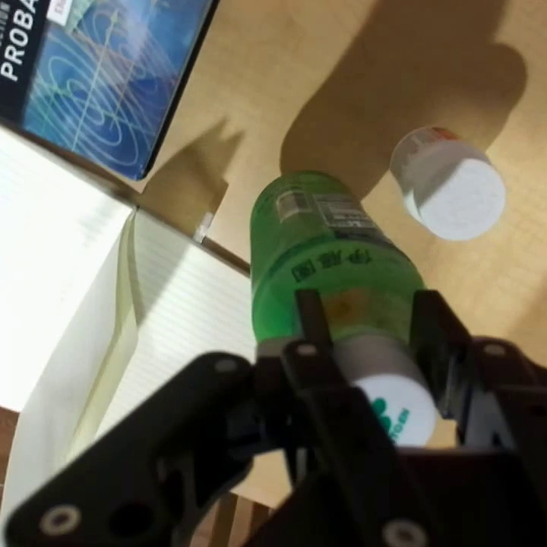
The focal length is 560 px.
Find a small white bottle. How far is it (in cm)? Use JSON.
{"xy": [447, 177], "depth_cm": 27.9}
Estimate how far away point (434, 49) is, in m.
0.338
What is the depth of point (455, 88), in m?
0.347
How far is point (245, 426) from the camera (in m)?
0.118
